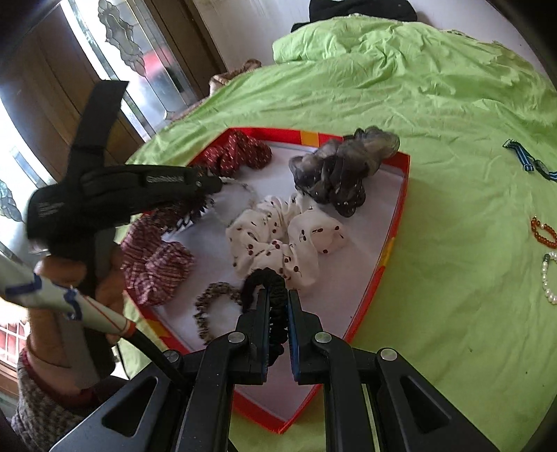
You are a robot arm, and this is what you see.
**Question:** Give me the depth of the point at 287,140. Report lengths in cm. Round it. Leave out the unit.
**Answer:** 26

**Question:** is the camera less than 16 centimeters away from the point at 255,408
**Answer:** Yep.

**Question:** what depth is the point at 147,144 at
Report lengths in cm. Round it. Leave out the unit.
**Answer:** 45

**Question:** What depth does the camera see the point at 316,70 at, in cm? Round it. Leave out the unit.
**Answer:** 35

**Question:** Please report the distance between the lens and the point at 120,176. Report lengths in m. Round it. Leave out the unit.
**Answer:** 0.09

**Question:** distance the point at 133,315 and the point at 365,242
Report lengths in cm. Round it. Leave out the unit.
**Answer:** 24

